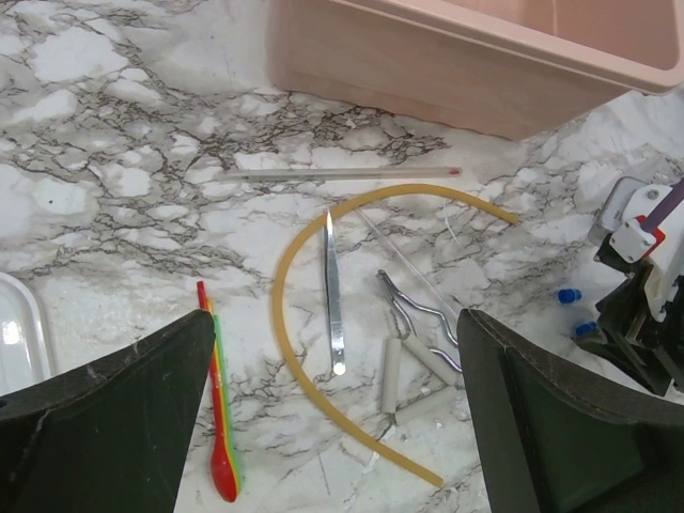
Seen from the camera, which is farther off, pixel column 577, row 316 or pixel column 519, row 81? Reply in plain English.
Given pixel column 577, row 316 and pixel column 519, row 81, the farther one from the lens is pixel column 577, row 316.

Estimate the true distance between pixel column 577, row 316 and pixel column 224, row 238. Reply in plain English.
The distance separating pixel column 577, row 316 and pixel column 224, row 238 is roughly 31.5 centimetres.

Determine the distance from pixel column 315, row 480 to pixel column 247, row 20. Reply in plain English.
The segment joining pixel column 315, row 480 and pixel column 247, row 20 has a length of 35.2 centimetres.

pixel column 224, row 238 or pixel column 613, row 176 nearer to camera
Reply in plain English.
Out of pixel column 224, row 238 and pixel column 613, row 176, closest to the camera is pixel column 224, row 238.

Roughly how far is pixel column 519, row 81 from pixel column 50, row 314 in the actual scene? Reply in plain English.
The vector from pixel column 519, row 81 to pixel column 50, row 314 has a length of 34.4 centimetres.

